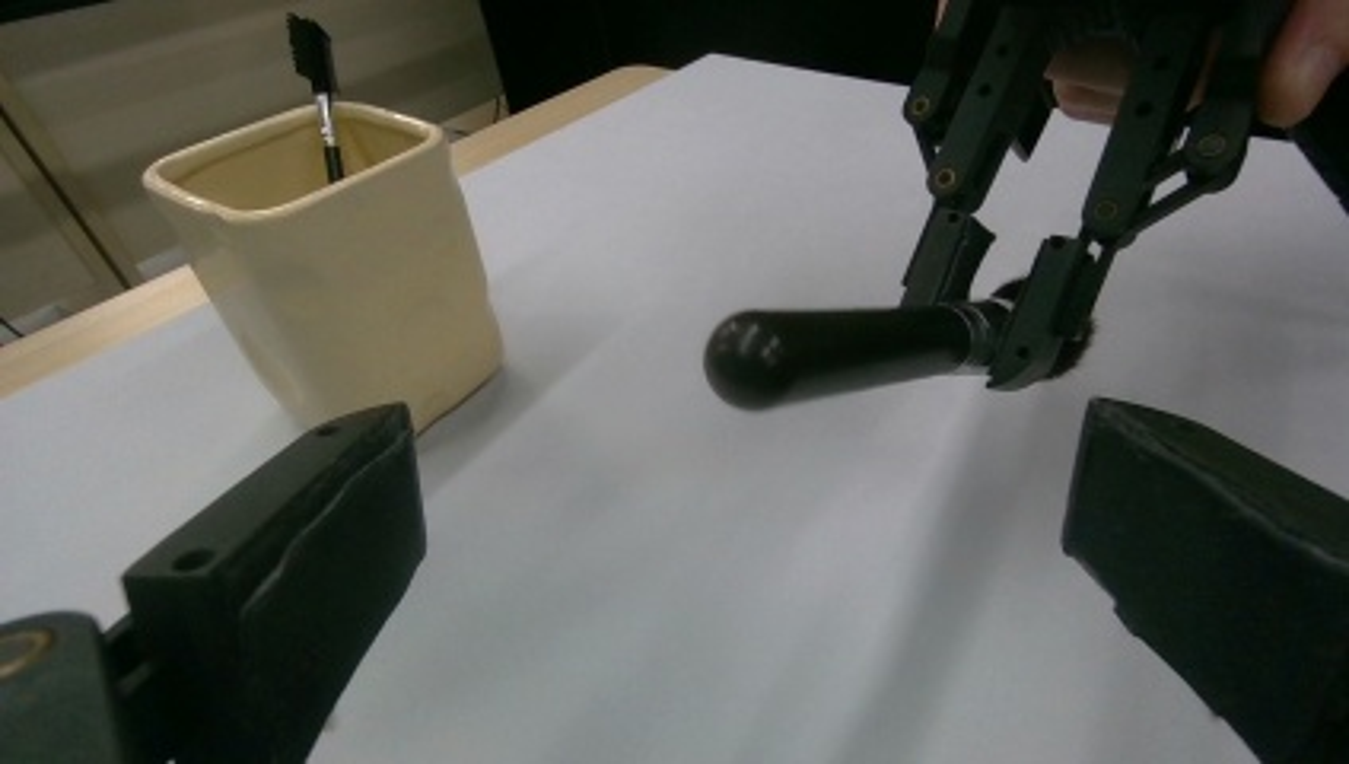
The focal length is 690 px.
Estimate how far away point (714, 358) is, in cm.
11.1
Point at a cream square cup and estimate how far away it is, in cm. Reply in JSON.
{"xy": [335, 262], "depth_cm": 21.8}
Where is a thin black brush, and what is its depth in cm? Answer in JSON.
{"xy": [310, 46], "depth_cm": 25.8}
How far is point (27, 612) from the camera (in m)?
0.23
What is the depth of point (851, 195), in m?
0.42
